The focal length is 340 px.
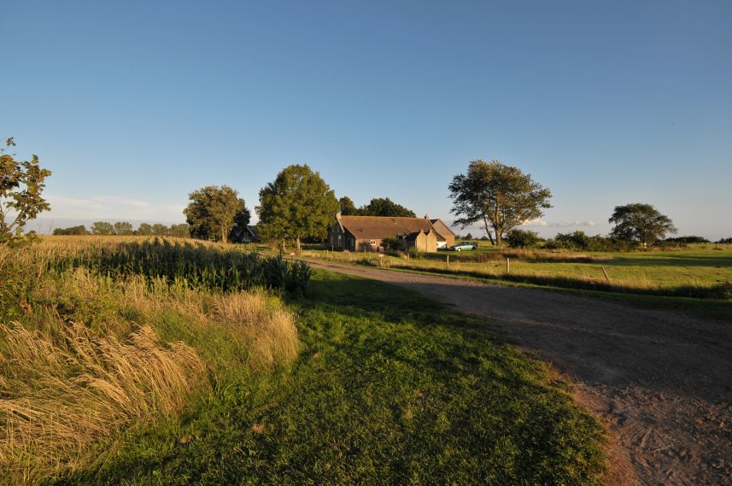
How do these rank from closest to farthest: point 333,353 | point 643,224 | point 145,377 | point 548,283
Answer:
point 145,377 < point 333,353 < point 548,283 < point 643,224

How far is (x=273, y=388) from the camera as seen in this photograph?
5250 millimetres

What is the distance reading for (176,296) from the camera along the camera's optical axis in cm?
862

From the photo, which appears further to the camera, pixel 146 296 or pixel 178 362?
pixel 146 296

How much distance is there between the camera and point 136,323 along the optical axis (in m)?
6.20

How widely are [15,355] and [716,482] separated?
853 centimetres

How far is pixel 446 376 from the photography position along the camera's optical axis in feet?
18.2

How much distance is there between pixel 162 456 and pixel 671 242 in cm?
7853

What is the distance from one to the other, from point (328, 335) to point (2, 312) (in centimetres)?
578

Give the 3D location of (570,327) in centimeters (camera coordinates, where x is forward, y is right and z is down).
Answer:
(861, 514, 213)

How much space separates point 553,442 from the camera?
3.63 metres

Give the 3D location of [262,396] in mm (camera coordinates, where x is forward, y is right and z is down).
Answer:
(4996, -1510, 2246)

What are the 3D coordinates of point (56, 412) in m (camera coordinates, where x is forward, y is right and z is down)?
(3.91, -3.53, 1.94)

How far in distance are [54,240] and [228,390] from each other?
23.7 m

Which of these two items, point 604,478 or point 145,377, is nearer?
point 604,478

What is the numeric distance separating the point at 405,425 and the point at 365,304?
770 cm

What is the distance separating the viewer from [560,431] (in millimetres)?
3832

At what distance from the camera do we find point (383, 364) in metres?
6.11

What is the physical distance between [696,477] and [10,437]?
6.68 meters

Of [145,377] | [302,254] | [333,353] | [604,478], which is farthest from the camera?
[302,254]

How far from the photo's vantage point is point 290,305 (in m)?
11.2

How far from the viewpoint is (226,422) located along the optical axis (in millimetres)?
4316

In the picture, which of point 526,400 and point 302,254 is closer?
point 526,400
